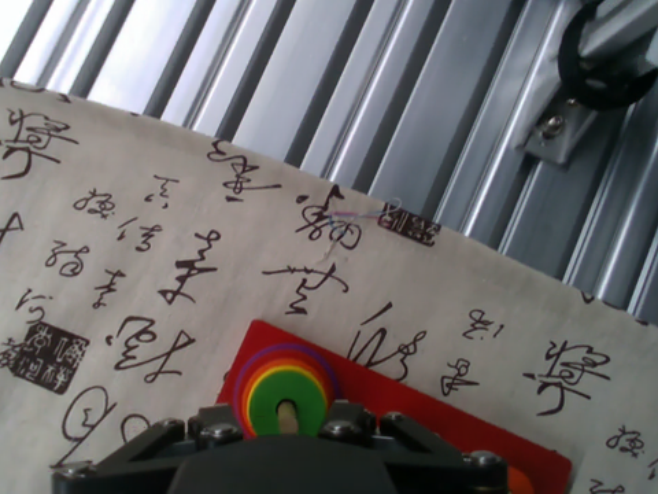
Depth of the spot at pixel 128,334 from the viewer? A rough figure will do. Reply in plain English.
Roughly 31 cm from the viewpoint.

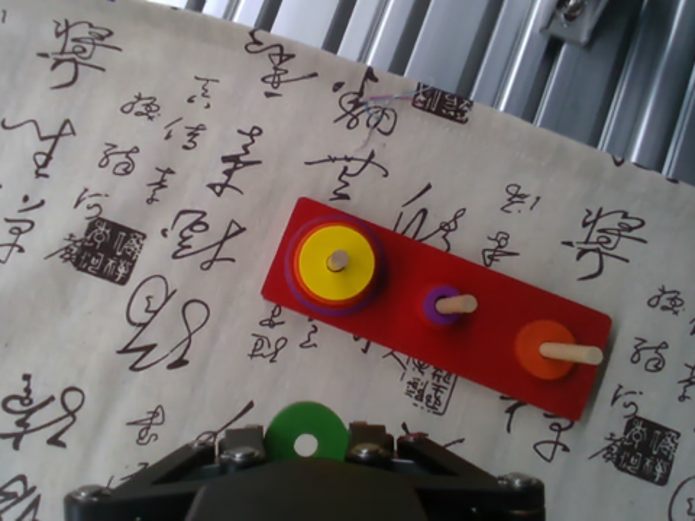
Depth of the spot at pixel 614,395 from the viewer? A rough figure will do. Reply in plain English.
Roughly 36 cm from the viewpoint.

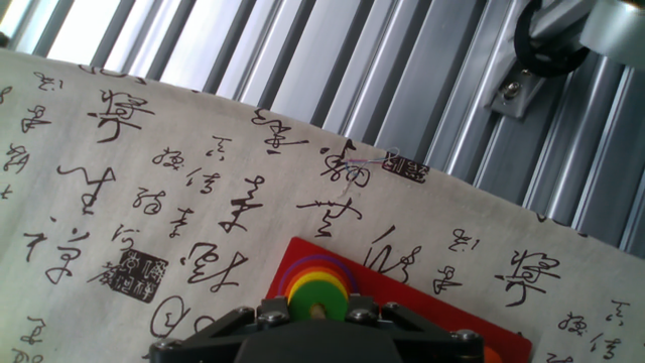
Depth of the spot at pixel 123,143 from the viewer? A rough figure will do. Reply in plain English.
Roughly 31 cm from the viewpoint.

